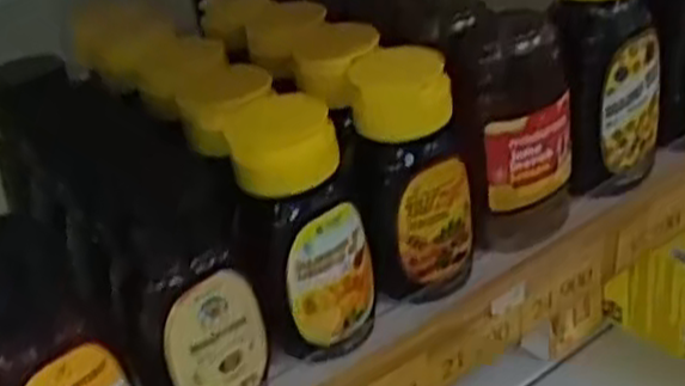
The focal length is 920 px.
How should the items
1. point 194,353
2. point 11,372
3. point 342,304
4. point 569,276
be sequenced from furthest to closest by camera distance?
1. point 569,276
2. point 342,304
3. point 194,353
4. point 11,372

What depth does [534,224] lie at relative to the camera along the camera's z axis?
40.3 cm

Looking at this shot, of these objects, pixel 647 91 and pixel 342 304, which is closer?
pixel 342 304

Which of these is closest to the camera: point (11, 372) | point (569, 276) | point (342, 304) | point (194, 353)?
point (11, 372)

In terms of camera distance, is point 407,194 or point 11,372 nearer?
point 11,372

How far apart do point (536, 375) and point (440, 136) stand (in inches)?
14.53

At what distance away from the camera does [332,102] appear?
37.2 centimetres

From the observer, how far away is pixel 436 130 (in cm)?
35.7

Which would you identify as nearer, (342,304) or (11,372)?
(11,372)

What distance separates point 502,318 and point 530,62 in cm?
10.8

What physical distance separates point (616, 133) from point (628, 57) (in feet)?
0.121

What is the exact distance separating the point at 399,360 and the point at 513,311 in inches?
2.29

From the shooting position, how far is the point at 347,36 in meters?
0.400

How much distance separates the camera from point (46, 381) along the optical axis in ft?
0.965

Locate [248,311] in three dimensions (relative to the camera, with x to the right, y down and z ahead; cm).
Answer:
(-3.4, 4.3, 33.7)

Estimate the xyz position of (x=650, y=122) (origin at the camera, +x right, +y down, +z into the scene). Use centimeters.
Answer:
(14.4, -3.3, 42.3)

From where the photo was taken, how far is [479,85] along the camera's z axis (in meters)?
0.369

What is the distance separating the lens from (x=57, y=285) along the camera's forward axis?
0.967 feet

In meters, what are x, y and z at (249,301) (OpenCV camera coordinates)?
(-0.034, 0.040, 0.337)

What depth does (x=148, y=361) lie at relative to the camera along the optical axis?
33.8 cm

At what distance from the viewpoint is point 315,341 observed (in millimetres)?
361

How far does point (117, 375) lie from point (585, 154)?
231 mm

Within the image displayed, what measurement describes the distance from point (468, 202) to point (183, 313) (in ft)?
0.423
